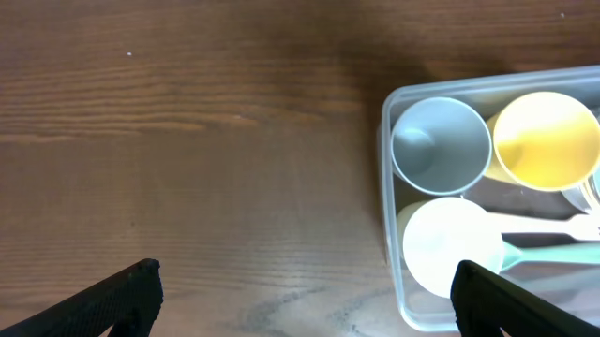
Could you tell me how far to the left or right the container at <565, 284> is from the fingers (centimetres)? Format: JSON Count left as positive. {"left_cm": -27.2}
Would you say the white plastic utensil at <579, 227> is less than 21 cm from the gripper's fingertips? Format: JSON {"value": false}
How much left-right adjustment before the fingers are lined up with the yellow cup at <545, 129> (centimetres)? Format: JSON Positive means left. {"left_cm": -20.2}
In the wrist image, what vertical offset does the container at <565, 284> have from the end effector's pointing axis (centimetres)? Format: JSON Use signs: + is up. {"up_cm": -17.1}
